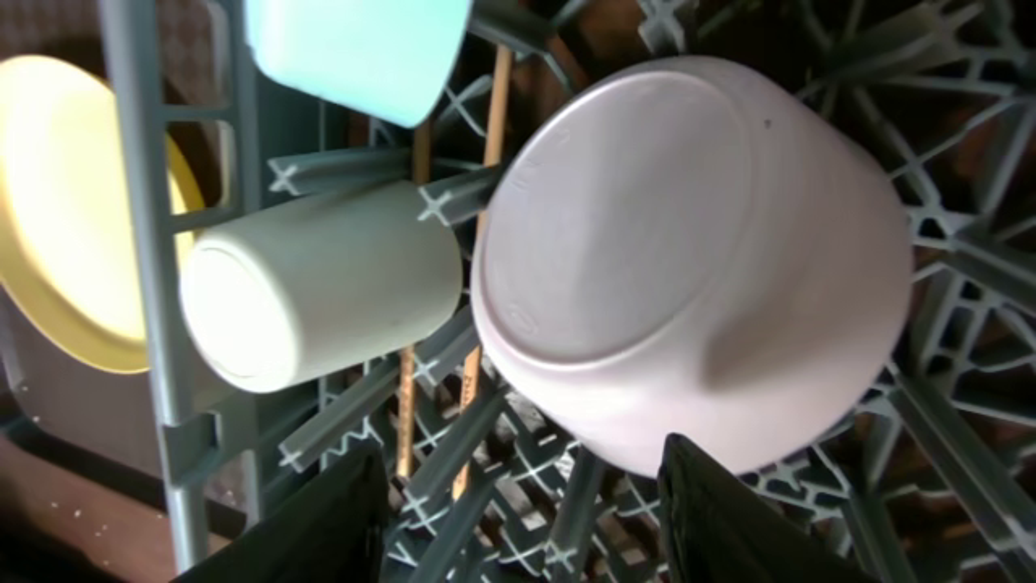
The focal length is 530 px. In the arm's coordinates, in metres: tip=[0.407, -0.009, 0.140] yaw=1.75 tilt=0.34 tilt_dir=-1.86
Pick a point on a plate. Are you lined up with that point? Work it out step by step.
Plate: pixel (70, 280)
Going straight down, the gripper lands at: (557, 394)
Offset right in the picture ~ -0.362 m
Offset up in the picture ~ -0.031 m (measured parallel to the ground, though from here the point appears above the landing spot)
Picture right, in the arm's axes = (cos(yaw), sin(yaw)) = (cos(1.75), sin(1.75)) = (-0.178, 0.984)
Picture up, in the arm's axes = (-sin(yaw), cos(yaw)) = (-0.984, -0.178)
Move = offset right * picture right + offset up * picture up = -0.362 * (-0.178, 0.984) + (-0.031) * (-0.984, -0.178) = (0.095, -0.351) m
New position = tip + move = (0.407, -0.009) + (0.095, -0.351) = (0.502, -0.360) m
Length of the move = sqrt(0.095**2 + (-0.351)**2) = 0.364 m
Lined up (within 0.02 m)? 0.364 >= 0.02, so no
